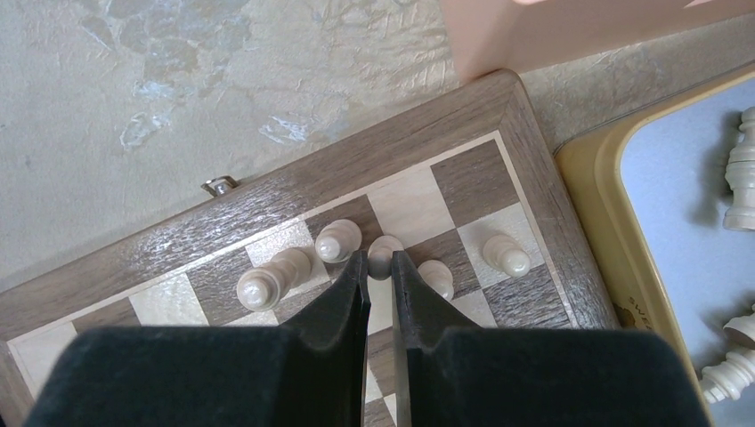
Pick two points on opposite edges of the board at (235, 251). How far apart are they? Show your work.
Physical size ≈ 26.0 cm
Endpoints: (13, 288), (567, 197)
Apparent size = √((567 − 13)² + (288 − 197)²) = 561 px
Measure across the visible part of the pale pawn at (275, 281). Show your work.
Physical size ≈ 1.3 cm
Endpoints: (265, 263), (283, 296)
Apparent size = √((283 − 265)² + (296 − 263)²) = 38 px
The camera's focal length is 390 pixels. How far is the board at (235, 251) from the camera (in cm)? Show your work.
Depth = focal length × physical size ÷ apparent size = 390 × 26.0 ÷ 561 = 18.1 cm
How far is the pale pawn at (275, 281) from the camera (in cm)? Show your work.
Depth = focal length × physical size ÷ apparent size = 390 × 1.3 ÷ 38 = 13.3 cm
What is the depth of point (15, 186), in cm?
20.3
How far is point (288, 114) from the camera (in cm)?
19.6
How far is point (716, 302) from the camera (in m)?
0.195
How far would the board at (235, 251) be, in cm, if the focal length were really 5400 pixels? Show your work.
Depth = focal length × physical size ÷ apparent size = 5400 × 26.0 ÷ 561 = 250.3 cm
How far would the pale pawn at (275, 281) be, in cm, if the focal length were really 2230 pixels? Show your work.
Depth = focal length × physical size ÷ apparent size = 2230 × 1.3 ÷ 38 = 76.3 cm
